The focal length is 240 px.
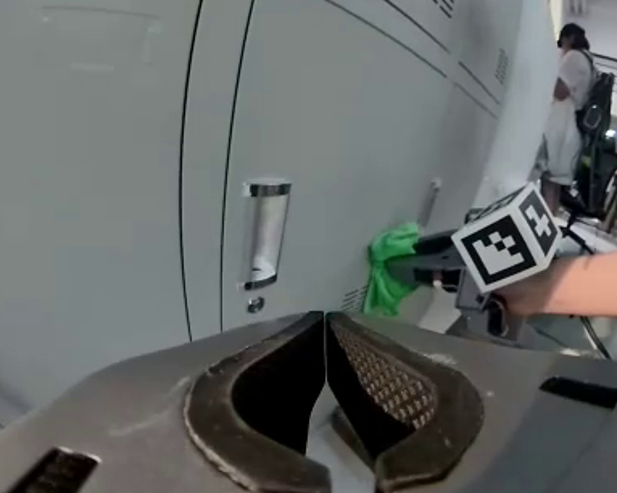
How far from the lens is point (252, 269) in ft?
0.722

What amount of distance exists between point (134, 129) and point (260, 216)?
11.0 cm

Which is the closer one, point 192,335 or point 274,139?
point 274,139

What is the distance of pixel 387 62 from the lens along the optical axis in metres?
0.178

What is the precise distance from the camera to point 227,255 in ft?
0.644

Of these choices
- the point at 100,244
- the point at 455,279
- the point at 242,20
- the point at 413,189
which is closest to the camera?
the point at 242,20

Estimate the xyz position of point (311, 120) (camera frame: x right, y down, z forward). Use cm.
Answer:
(0.2, -9.8, 17.1)

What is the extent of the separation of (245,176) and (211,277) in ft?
0.294

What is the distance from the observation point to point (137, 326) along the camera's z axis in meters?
0.180

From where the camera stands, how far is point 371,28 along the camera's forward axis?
0.491 feet

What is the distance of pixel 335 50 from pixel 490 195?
567 mm

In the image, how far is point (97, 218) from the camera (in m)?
0.123

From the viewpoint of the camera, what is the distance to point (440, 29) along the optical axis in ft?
0.621

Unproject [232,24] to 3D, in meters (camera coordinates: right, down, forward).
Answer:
(-0.047, -0.128, 0.104)

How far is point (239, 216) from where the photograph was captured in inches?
7.20

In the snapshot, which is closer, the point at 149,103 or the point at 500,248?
the point at 149,103

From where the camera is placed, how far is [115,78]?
0.089 meters

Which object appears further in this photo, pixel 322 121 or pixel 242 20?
pixel 322 121

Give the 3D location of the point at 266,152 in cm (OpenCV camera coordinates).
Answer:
(-3.1, -6.8, 16.6)

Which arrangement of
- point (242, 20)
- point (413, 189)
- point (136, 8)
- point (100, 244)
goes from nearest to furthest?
point (136, 8) → point (242, 20) → point (100, 244) → point (413, 189)

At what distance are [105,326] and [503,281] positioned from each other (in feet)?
1.097

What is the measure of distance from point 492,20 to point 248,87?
0.453 metres

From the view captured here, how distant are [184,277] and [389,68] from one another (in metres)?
0.259
